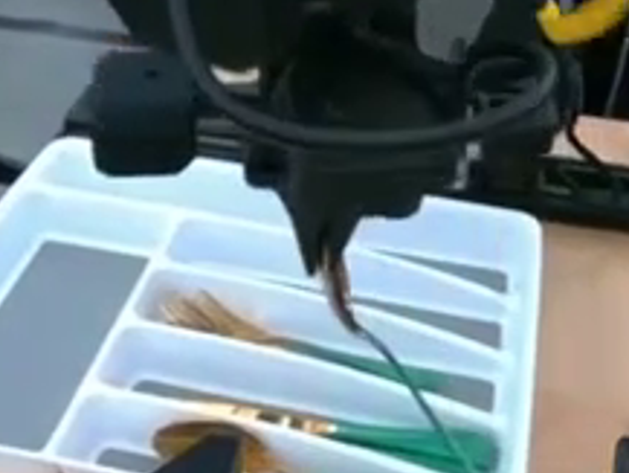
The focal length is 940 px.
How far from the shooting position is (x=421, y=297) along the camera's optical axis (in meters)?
0.685

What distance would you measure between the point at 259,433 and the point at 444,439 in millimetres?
119

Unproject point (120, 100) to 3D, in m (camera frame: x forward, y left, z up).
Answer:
(0.356, 0.071, 0.049)

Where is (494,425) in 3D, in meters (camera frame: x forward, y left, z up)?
(0.587, -0.115, -0.120)

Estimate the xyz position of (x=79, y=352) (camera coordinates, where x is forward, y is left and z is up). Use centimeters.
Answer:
(63.8, 15.7, -7.9)

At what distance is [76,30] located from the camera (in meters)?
2.869

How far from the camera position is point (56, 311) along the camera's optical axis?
668 millimetres

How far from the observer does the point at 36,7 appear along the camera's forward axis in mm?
2978

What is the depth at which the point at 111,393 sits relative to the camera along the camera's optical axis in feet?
1.851

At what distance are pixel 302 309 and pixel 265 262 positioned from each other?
64mm

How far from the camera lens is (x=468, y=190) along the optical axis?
0.780 m

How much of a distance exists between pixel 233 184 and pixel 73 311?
15.4cm

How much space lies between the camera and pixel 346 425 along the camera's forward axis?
593 mm

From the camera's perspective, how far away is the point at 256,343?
63.6cm

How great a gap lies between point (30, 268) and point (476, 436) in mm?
349

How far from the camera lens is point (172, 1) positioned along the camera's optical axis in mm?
271
